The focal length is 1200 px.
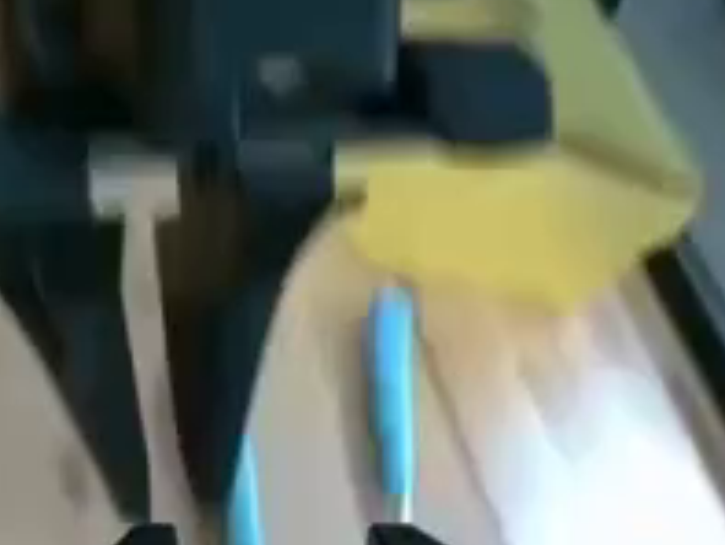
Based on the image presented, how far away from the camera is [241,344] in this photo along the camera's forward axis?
0.27m

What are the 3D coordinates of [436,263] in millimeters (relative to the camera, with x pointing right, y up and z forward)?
(26, 3, 469)

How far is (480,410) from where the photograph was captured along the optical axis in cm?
43.2

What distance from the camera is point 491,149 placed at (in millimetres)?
276

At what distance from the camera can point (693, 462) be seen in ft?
1.55

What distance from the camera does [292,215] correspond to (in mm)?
258

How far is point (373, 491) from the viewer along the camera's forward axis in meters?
0.38

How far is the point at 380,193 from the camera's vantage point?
1.457 ft

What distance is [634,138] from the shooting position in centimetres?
50.8

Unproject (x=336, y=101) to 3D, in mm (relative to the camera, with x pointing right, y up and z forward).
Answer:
(-7, 37, 266)

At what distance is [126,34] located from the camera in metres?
0.22
